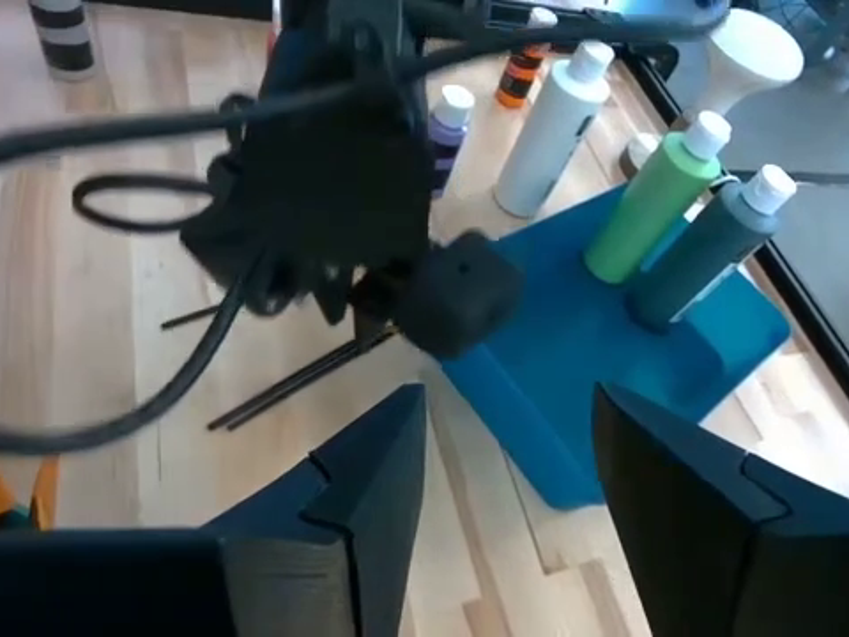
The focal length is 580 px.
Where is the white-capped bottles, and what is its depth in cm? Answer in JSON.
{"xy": [662, 191], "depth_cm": 43.5}
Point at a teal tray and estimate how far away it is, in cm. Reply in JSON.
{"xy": [570, 386], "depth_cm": 44.7}
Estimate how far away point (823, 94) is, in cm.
303.8
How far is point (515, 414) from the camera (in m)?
0.362
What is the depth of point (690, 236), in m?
0.440
